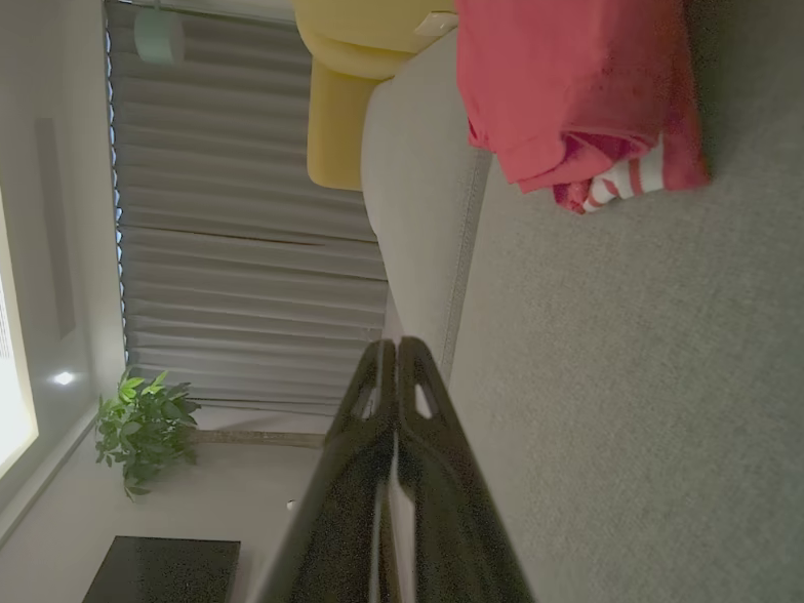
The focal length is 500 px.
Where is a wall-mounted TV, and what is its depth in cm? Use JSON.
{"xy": [160, 588], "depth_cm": 255.9}
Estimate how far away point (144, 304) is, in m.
3.984
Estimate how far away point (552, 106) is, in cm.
19.7
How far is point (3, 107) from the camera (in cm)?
274.2
